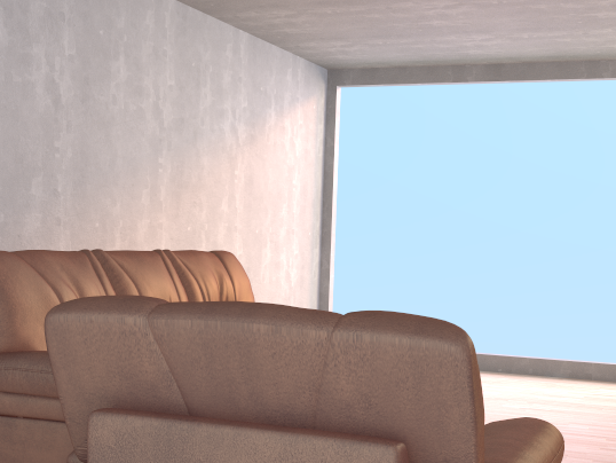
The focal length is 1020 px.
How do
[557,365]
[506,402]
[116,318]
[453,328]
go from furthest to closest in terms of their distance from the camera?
[557,365], [506,402], [116,318], [453,328]

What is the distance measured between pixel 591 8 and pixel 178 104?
2.58 m

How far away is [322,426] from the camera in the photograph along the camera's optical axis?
1.81 m

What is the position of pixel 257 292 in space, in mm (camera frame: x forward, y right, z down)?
(7585, -382, 460)

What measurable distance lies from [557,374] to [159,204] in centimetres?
363

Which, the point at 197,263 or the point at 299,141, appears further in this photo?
the point at 299,141

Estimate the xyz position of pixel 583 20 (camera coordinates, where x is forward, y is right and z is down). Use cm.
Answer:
(657, 174, -133)

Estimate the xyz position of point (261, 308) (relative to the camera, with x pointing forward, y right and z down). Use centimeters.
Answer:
(181, -8, 14)

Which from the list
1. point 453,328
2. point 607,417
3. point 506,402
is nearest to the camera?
point 453,328

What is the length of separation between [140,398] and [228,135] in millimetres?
5240

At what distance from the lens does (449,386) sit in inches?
66.2

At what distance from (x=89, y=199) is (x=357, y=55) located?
10.6 feet

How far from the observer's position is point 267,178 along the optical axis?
770 cm

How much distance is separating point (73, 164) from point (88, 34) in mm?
707

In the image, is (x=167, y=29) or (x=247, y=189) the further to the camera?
(x=247, y=189)

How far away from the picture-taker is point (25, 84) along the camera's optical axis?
5.01 metres

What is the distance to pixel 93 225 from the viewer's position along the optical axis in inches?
219

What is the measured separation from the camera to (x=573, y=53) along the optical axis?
7699mm

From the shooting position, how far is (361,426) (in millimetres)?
1776

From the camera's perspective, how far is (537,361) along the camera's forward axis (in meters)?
8.08

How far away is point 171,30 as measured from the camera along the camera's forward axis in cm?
631

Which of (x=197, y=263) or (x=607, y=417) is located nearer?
(x=197, y=263)

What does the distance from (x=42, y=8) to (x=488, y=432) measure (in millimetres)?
3665
